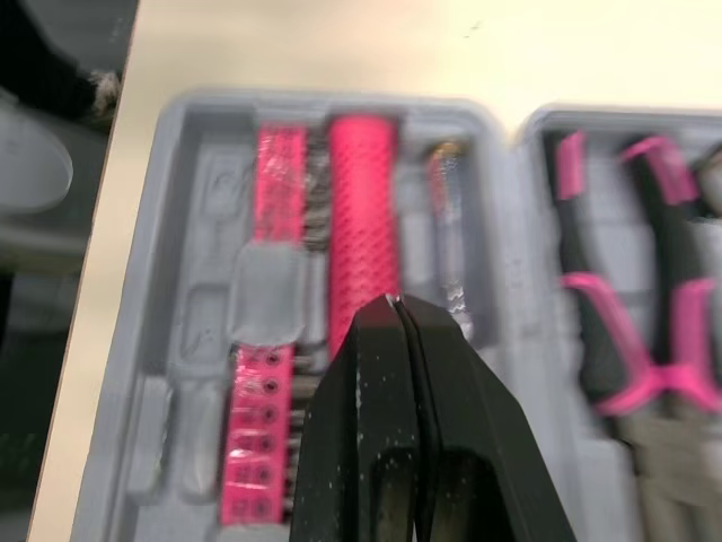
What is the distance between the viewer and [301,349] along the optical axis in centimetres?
13.1

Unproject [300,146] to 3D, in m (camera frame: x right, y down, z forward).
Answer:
(-0.021, -0.044, 0.151)

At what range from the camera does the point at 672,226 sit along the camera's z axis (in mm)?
147

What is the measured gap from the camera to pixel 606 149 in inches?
6.53

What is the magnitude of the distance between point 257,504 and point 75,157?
9.18 inches

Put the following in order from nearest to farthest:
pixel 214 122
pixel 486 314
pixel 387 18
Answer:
pixel 486 314 < pixel 214 122 < pixel 387 18

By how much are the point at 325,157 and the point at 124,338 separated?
0.281 feet

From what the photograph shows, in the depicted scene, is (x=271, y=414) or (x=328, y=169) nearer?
(x=271, y=414)

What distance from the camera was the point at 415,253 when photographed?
0.472 ft

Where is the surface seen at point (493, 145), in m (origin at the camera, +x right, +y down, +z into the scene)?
(0.045, -0.044, 0.149)

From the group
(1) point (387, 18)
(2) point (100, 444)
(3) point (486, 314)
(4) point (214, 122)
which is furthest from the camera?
(1) point (387, 18)

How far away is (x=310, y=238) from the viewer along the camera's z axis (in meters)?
0.142

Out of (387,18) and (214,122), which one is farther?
(387,18)

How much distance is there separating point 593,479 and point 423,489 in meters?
0.083

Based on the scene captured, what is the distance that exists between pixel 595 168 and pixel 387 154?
0.266ft

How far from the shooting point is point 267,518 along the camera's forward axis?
11.1 centimetres

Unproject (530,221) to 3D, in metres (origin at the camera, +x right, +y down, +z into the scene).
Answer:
(0.054, -0.017, 0.140)

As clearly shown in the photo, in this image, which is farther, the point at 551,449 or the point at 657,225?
the point at 657,225

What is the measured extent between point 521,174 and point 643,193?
0.050 meters

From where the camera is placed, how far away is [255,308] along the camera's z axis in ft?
0.422

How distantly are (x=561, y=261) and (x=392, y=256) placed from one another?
0.054 m

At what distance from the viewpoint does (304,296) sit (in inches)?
5.17

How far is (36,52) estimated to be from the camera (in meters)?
0.794
